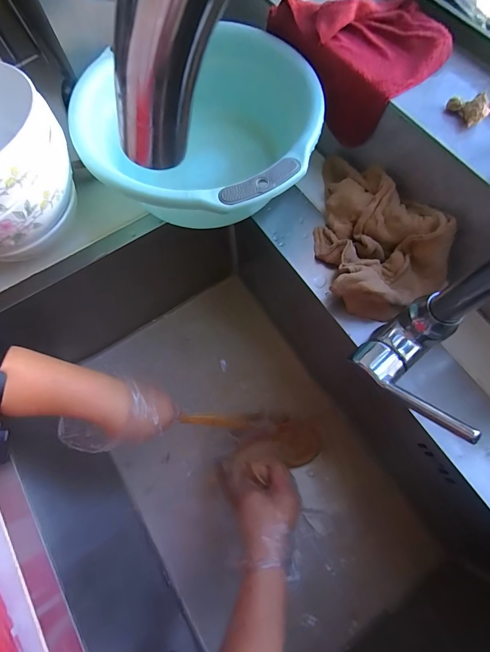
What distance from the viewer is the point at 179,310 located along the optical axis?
1.908 feet

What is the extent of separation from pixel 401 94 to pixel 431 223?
0.420 feet

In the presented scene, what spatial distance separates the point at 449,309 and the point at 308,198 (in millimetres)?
240

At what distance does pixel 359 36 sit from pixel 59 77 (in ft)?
1.433

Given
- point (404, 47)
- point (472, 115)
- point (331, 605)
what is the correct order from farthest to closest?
1. point (331, 605)
2. point (404, 47)
3. point (472, 115)

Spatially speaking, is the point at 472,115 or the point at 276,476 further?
the point at 276,476

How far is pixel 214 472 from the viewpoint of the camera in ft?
1.574

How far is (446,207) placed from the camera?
1.070ft

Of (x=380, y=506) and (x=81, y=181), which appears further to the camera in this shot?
(x=380, y=506)

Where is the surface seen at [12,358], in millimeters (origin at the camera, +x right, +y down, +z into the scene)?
(-203, 28, 283)

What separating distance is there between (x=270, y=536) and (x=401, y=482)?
0.237 metres

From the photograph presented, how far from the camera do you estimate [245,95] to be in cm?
40.4

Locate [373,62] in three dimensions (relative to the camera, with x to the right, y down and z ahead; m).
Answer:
(0.128, -0.265, 0.325)

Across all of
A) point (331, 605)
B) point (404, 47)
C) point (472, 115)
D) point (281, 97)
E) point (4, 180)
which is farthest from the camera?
point (331, 605)

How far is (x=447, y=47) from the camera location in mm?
316

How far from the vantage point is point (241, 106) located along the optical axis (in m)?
0.409

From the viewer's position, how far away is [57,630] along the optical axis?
0.928 feet

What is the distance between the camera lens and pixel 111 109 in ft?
1.250

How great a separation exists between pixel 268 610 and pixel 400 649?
0.255 m

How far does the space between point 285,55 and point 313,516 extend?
59.8 cm

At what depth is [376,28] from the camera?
1.114 ft

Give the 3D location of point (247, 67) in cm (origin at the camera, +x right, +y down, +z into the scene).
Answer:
(0.4, -31.1, 38.9)

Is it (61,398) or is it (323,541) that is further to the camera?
(323,541)
